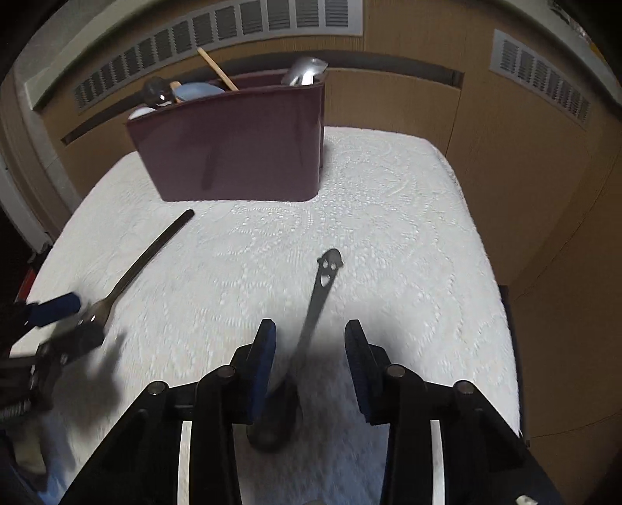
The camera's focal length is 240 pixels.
what is the distance from camera to the spot at x=178, y=272 minus the distance to the spot at x=310, y=110
(Unit: mm)
roughly 25 mm
Is it the case that the spot at x=472, y=370 lies farther from the camera than the spot at x=197, y=154?
nope
Which one's nearer, the spot at x=244, y=382 or the spot at x=202, y=347?
the spot at x=244, y=382
what is distance between the spot at x=310, y=110 and the spot at x=178, y=272
(Unit: mm)
roughly 155 mm
does the spot at x=282, y=234 sit further than 100 mm away from the lens
yep
Find the distance between the spot at x=202, y=347 and the spot at x=197, y=154. (Unit: mm)
roughly 153 mm
Estimate, in the real 3D scene, the distance from the spot at x=472, y=370 to the spot at x=244, y=382. (Unit: mm)
roughly 133 mm
